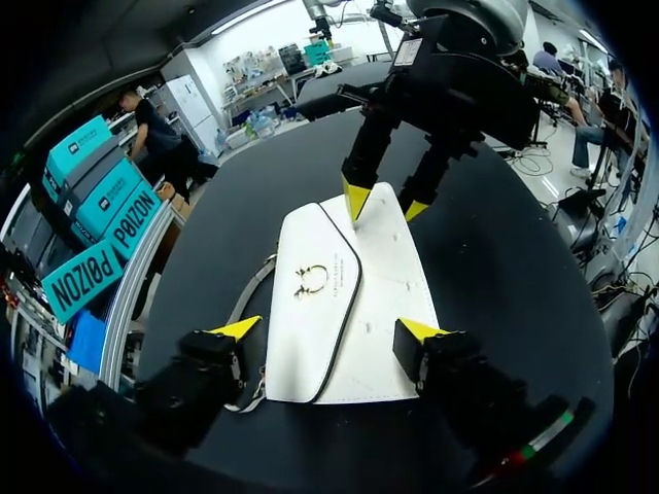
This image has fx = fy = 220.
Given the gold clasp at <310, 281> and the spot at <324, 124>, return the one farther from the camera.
spot at <324, 124>
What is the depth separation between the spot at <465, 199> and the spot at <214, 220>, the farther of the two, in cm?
18.0
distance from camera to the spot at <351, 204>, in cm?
18.6
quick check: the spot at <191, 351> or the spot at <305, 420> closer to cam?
spot at <191, 351>
